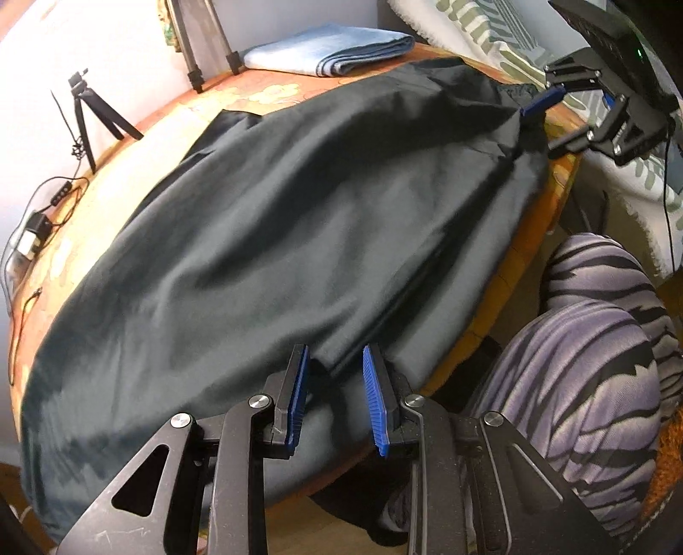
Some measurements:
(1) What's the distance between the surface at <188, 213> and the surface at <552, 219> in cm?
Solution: 28.0
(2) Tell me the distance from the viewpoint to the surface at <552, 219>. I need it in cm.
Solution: 15.7
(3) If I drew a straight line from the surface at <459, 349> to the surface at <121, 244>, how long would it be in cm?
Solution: 23.7
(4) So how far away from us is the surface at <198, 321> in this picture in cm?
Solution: 13.6
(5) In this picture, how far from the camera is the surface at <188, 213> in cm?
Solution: 15.8
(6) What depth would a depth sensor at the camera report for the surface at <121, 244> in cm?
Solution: 14.6
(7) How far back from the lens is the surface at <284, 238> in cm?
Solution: 15.4
